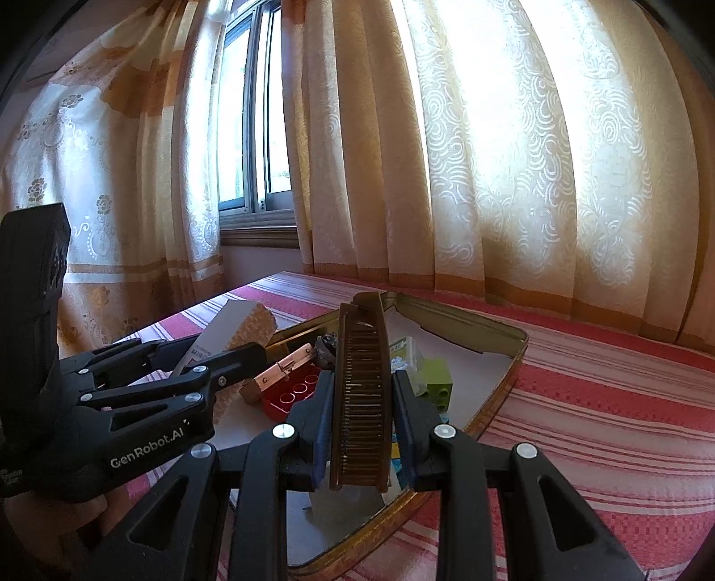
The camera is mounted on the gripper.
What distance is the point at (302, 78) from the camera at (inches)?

I'd say 16.9 in.

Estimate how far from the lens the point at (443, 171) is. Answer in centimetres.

It's about 37.7 cm away.

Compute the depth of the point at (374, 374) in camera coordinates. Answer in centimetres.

It's roughly 11.7 cm from the lens.

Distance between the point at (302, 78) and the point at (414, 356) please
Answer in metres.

About 0.605 m apart.

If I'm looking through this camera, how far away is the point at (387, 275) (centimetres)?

It's roughly 53.6 cm from the lens.

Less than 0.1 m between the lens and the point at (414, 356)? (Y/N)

N

